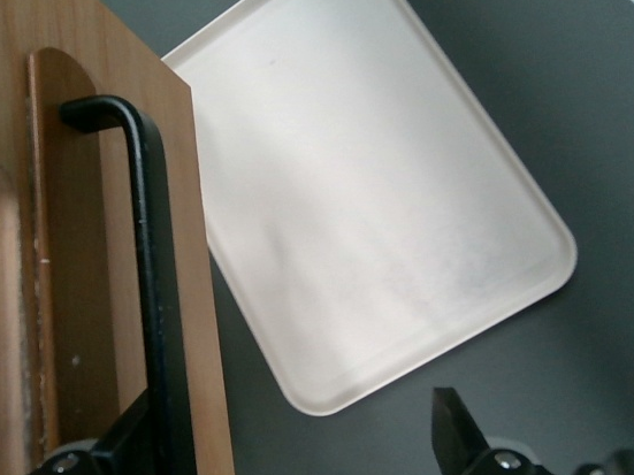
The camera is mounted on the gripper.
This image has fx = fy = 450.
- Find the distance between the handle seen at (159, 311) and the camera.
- approx. 135 mm
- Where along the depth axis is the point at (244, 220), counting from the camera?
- approx. 421 mm
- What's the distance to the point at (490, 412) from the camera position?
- approx. 351 mm
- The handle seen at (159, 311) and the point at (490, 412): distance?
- approx. 310 mm
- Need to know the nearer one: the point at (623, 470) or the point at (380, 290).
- the point at (623, 470)
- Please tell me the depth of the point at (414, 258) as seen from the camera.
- approx. 379 mm
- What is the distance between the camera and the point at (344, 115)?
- approx. 411 mm
